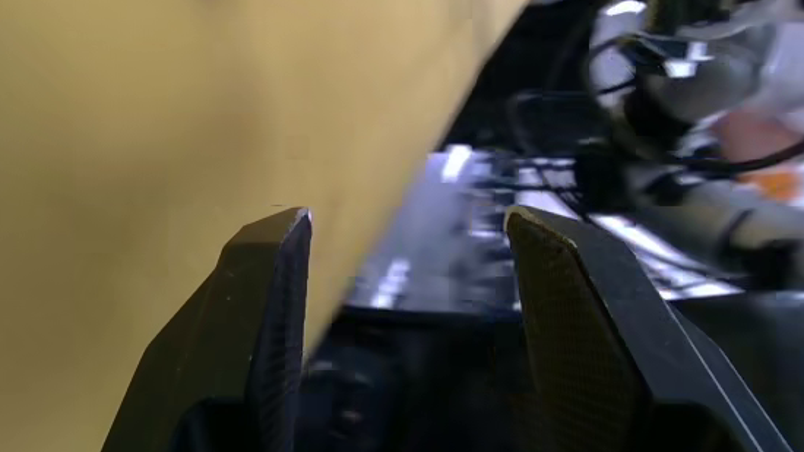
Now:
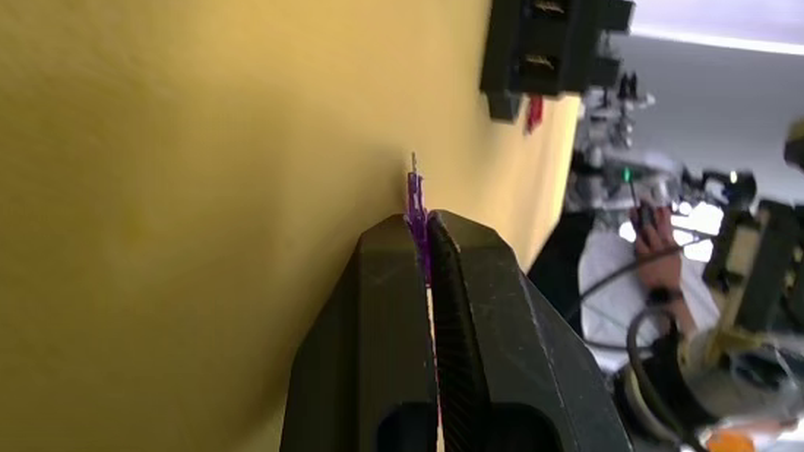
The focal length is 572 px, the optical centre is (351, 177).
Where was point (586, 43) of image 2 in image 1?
out of view
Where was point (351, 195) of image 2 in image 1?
out of view
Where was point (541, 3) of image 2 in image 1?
out of view
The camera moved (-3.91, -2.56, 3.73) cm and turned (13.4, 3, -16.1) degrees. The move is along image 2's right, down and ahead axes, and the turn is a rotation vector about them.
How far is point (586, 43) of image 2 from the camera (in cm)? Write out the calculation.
Same point in image 1: out of view, so can't triangulate
Depth ≈ 15.7 cm
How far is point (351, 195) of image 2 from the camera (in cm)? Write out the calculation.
Same point in image 1: out of view, so can't triangulate
Depth ≈ 9.2 cm
